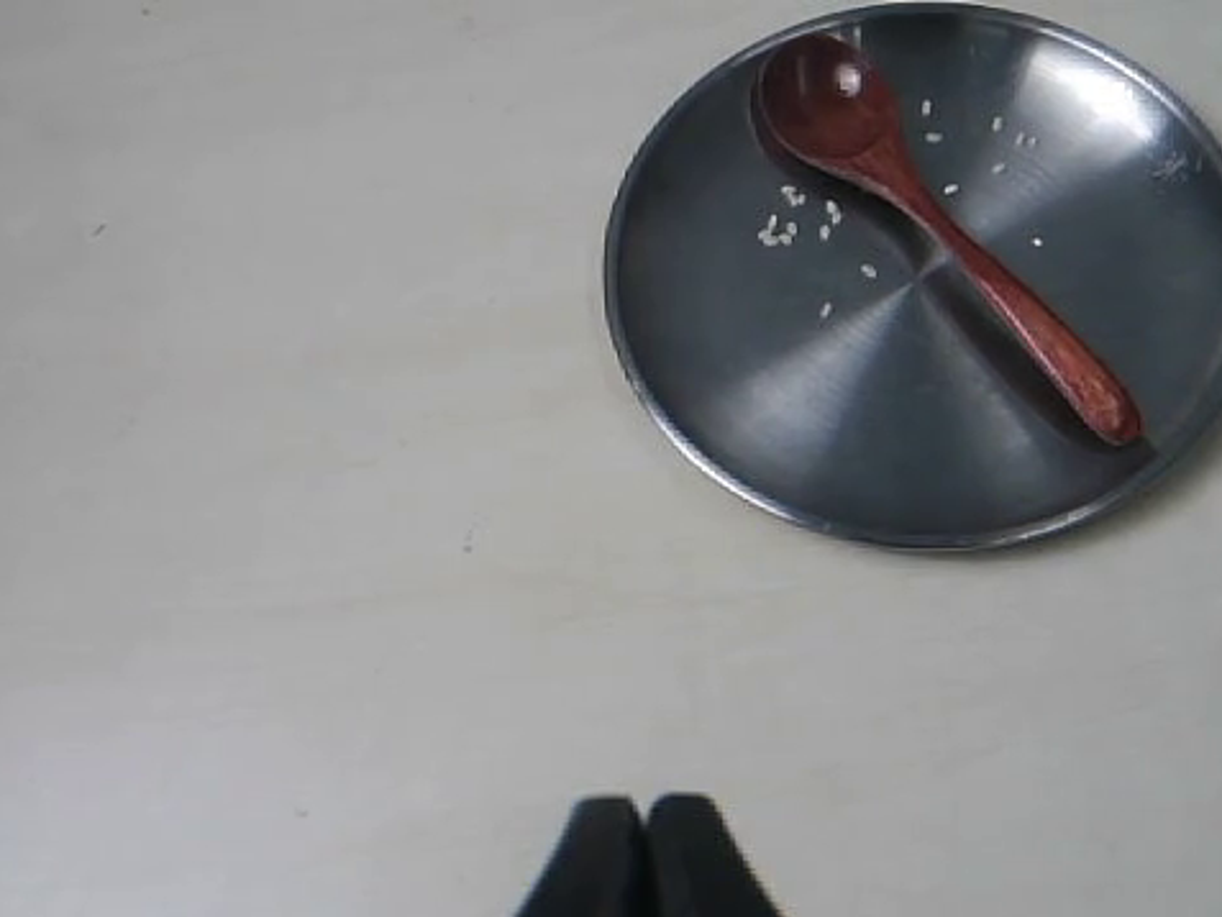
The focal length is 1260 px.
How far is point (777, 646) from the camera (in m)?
0.371
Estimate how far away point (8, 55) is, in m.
0.476
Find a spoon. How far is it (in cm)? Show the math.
Location: (828, 108)
Endpoints: (774, 52), (1139, 416)
Span in the image = sqrt((1139 - 774)^2 + (416 - 52)^2) = 515 px
True span ≈ 17.5 cm
Distance = focal length * true span / span in the image = 1260 * 17.5 / 515 = 42.8 cm
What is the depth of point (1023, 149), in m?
0.426
